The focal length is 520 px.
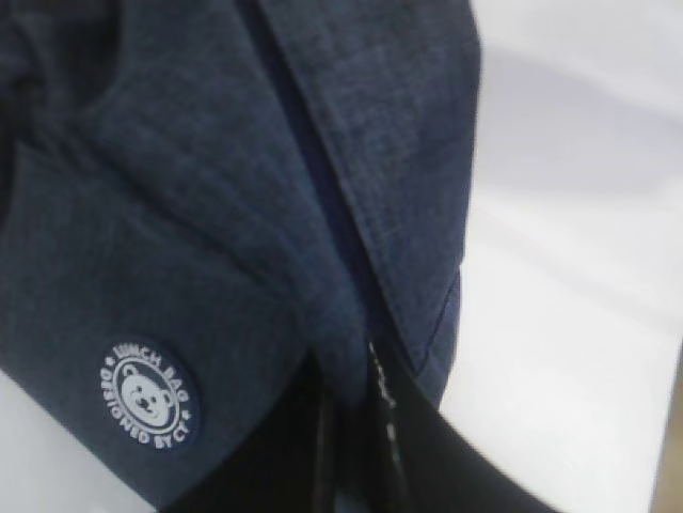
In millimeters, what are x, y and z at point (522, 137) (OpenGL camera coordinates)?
(112, 63, -326)

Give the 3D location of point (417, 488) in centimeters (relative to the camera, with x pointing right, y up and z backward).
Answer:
(0.9, -3.0, -6.5)

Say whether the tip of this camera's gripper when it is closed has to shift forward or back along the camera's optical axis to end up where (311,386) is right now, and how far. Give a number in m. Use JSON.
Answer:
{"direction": "back", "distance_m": 0.028}

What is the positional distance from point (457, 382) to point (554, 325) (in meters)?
0.06

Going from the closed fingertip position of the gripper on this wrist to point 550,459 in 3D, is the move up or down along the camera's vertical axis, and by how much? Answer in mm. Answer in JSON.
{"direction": "down", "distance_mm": 63}

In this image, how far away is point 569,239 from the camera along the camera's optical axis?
0.29 metres

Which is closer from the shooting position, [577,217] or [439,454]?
[439,454]

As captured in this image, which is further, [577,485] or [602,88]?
[602,88]

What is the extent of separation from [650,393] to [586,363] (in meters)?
0.03

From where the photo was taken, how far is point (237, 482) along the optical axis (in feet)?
0.22

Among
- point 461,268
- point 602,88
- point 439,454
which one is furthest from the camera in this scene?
point 602,88

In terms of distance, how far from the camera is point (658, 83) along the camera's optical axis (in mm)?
367

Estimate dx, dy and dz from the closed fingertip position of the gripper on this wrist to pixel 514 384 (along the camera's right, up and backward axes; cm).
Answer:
(7.8, -3.5, -12.4)

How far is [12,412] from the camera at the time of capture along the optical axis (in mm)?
216

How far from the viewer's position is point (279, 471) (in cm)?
6.9

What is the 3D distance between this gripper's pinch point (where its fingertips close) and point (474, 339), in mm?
147

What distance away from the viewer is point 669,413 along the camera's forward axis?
24.5 cm

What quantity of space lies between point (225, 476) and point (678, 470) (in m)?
0.24

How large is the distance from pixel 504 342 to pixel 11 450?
0.22 metres

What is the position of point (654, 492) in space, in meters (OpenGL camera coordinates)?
(0.134, -0.108, -0.226)

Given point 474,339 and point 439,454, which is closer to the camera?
point 439,454

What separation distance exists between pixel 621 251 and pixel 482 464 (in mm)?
257

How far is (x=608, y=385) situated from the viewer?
0.25 m

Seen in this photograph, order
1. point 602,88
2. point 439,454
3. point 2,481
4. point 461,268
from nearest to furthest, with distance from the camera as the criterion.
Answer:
point 439,454 < point 2,481 < point 461,268 < point 602,88

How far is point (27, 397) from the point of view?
219 mm

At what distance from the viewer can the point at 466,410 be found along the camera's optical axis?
23.6 cm

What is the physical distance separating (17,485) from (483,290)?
0.716 ft
